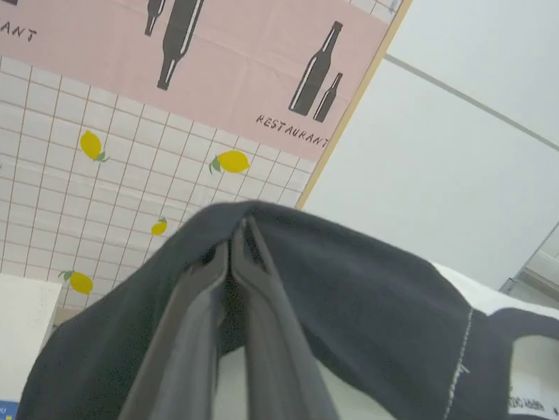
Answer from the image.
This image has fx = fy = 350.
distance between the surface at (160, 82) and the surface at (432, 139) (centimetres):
74.9
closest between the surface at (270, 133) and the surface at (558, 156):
surface at (270, 133)
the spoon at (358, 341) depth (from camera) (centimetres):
not visible
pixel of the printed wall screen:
(13, 167)
